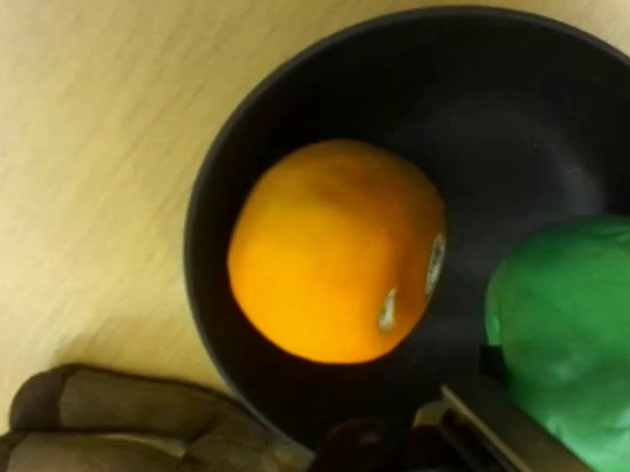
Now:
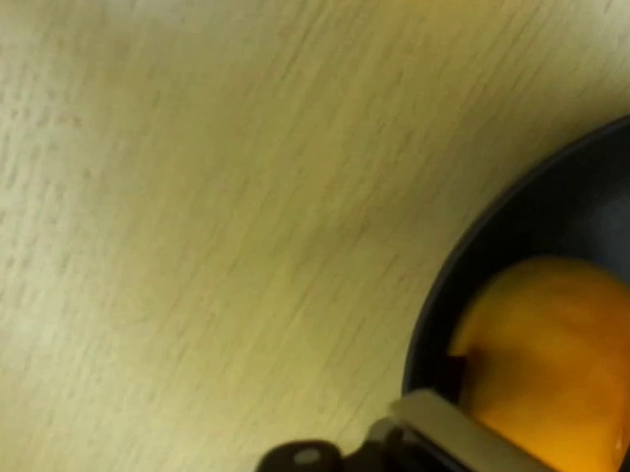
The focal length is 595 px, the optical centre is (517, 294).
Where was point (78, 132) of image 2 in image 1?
out of view
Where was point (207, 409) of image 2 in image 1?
[29, 236]
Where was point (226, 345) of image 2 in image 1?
[52, 176]
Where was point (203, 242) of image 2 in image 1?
[32, 66]
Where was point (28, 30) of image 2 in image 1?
out of view
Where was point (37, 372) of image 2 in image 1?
out of view
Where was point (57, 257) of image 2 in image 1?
out of view
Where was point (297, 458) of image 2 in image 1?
on the gripper
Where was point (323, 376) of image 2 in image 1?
[151, 225]
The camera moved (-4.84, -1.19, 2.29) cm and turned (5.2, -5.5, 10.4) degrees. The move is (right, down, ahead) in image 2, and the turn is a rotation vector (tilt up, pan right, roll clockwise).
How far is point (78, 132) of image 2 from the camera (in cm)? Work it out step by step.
Same point in image 1: out of view, so can't triangulate
Estimated depth ≈ 18.2 cm
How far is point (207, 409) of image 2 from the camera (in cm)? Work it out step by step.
Same point in image 1: (29, 236)
Lens distortion: small
With the camera's turn undone = (29, 236) rotated by (-5.2, 5.5, -10.4) degrees = (119, 370)
Shift in x = 119 − 207 = -88 px
Pixels from centre = 119 − 517 = -398 px
Depth = (focal length × move right − pixels from centre × move ahead) ÷ shift = (595 × (-4.84) − (-398) × 2.29) ÷ (-88) = (-2879.8 − (-911.42)) ÷ (-88) = -1968.38 ÷ (-88) = 22.4 cm
